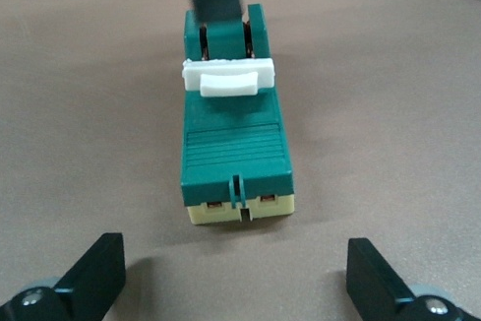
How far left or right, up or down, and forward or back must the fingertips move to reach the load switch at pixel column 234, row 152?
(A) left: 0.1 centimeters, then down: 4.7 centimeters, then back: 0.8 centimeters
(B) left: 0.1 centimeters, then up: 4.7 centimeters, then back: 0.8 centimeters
(B)
